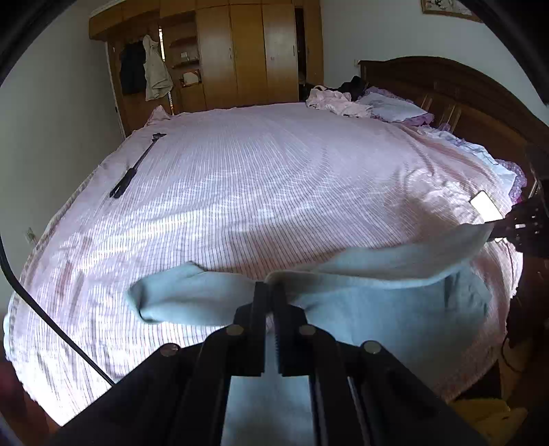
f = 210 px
(1) What is the distance between the camera and the spot at (299,265), in cm?
Solution: It's about 29.3 centimetres away.
(2) Which one is farther, camera-wise: the spot at (362,240) or the spot at (116,296)?
Solution: The spot at (362,240), by depth.
(3) Report the point-to-point distance between the spot at (213,80) and the spot at (345,172). (Unit: cm)
Solution: 246.5 centimetres
(4) Need depth of the spot at (345,172) from the camera. (Unit: cm)
Solution: 48.9 centimetres, roughly.
(5) What depth does the camera see the spot at (140,259) at, in cm?
Solution: The spot at (140,259) sits about 31.6 centimetres away.
(6) Camera-to-spot at (213,80) range, in cm?
Solution: I'd estimate 203.0 centimetres.
